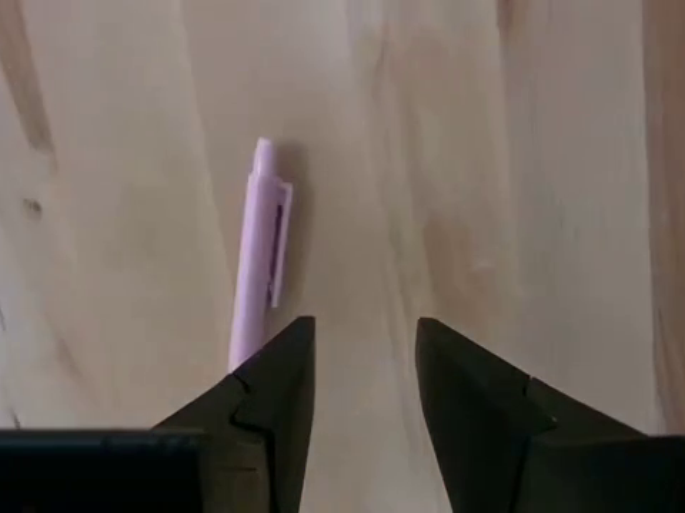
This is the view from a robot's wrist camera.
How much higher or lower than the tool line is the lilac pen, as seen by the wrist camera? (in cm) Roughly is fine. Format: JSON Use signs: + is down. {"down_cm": -1}
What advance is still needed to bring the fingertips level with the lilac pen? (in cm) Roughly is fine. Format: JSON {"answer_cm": 3}
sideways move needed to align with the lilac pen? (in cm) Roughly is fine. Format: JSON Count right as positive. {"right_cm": -3}
